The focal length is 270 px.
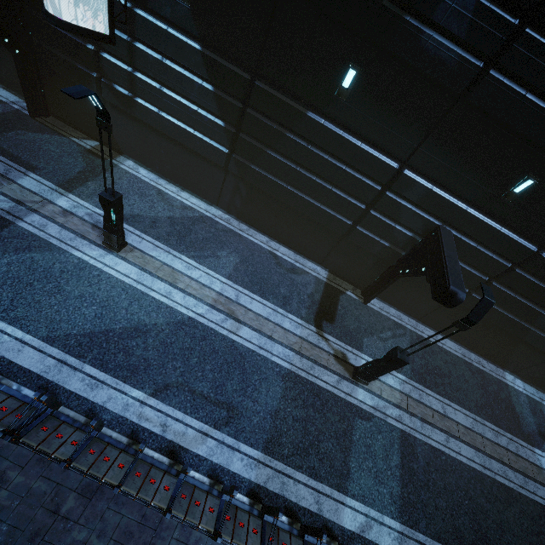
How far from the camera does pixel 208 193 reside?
13.3m

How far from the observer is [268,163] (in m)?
11.0

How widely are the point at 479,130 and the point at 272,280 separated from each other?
880 centimetres

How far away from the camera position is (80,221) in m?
10.3

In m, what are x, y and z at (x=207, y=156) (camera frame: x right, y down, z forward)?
(-2.80, -5.00, 11.71)

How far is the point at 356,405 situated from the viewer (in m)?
10.2

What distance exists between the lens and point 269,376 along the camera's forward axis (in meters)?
9.59

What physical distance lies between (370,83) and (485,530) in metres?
15.3

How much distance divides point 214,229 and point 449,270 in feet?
31.0

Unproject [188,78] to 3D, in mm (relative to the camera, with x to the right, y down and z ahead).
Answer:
(-3037, -7015, 9867)

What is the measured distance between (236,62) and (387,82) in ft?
16.7

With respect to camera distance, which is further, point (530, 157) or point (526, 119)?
point (530, 157)

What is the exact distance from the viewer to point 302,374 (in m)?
10.1

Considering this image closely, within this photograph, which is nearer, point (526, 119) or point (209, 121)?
point (526, 119)

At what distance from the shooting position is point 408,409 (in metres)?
10.9

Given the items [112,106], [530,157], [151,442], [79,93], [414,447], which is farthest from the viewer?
[112,106]

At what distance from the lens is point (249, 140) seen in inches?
420

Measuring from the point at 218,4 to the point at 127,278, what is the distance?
923cm

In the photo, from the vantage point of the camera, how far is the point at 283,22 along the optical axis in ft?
26.7

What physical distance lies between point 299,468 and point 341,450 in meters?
1.66

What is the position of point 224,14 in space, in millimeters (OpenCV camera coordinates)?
(-1497, -8013, 8477)

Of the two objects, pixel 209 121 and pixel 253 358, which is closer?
pixel 253 358

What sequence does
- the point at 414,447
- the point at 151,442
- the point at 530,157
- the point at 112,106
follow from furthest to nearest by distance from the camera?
the point at 112,106, the point at 414,447, the point at 530,157, the point at 151,442
